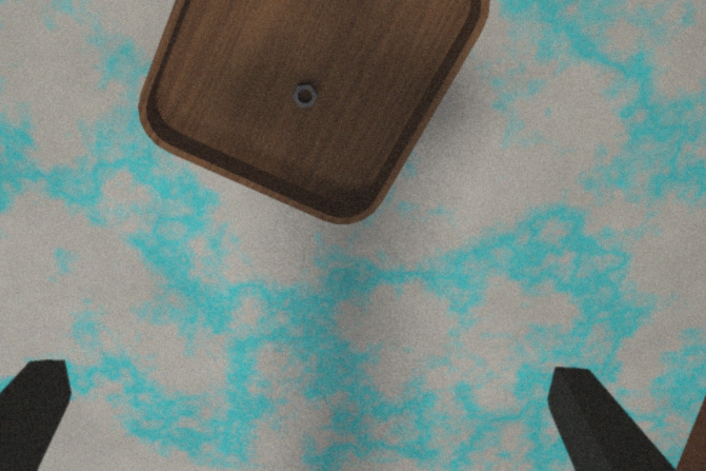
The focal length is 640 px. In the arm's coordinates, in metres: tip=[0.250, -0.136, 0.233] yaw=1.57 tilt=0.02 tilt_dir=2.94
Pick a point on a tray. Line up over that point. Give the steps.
Tray: pixel (326, 40)
Going straight down, the gripper lands at: (315, 44)
Error right in the picture ≈ 0.005 m
Error up in the picture ≈ 0.002 m
Picture right, in the arm's axes = (cos(yaw), sin(yaw)) = (cos(1.57), sin(1.57)) = (0.001, 1.000)
Picture up, in the arm's axes = (-sin(yaw), cos(yaw)) = (-1.000, 0.001)
Move = error right * picture right + error up * picture up = 0.005 * (0.001, 1.000) + 0.002 * (-1.000, 0.001) = (-0.002, 0.005) m
Target = tip + move = (0.250, -0.136) + (-0.002, 0.005) = (0.248, -0.131) m
Length of the move = sqrt((-0.002)^2 + 0.005^2) = 0.005 m
Lined up before moving (within 0.02 m)? 0.005 < 0.02, so yes
